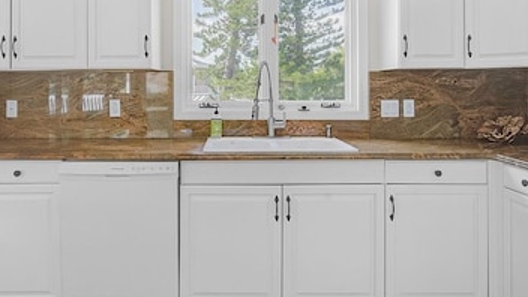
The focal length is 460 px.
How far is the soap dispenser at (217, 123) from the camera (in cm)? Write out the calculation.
Edges: (216, 105), (216, 138)
Actual span ≈ 21.4 cm
Apparent span = 138 - 105 = 33 px
Depth = focal length * actual span / apparent span = 460 * 21.4 / 33 = 298.3 cm
